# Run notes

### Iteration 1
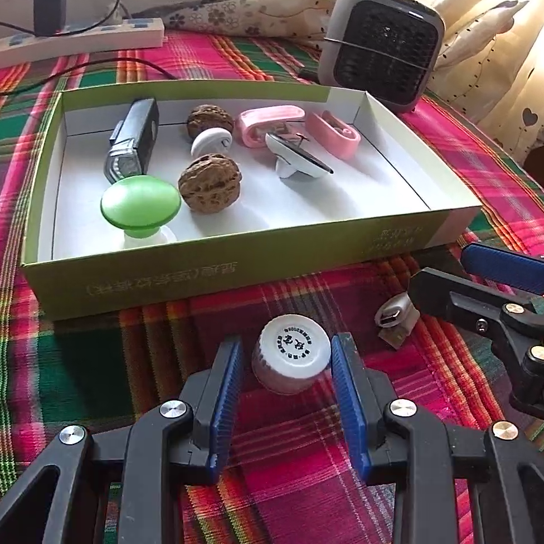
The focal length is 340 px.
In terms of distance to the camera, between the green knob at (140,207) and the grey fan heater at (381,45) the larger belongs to the grey fan heater.

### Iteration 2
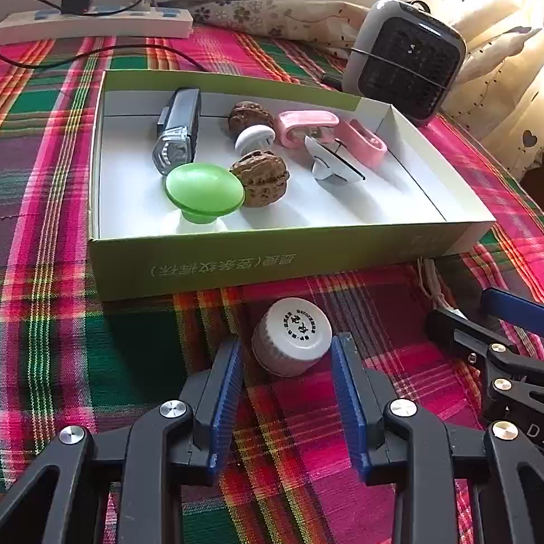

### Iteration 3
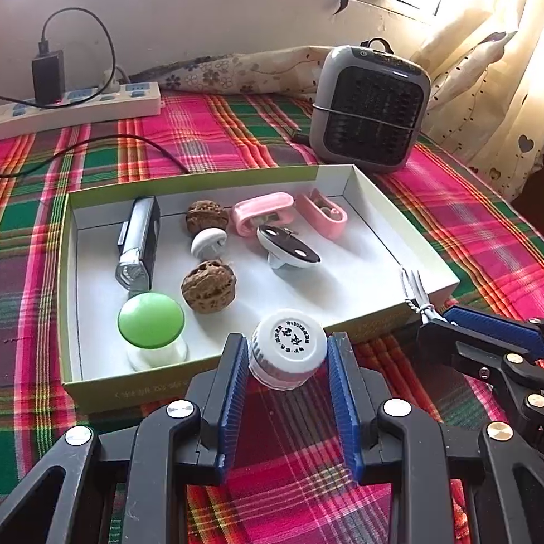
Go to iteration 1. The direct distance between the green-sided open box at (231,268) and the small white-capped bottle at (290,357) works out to 43 mm.
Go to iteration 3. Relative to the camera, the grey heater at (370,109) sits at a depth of 322 mm.
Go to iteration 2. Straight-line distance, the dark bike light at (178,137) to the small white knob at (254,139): 49 mm.
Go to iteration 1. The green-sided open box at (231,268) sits 135 mm from the camera.
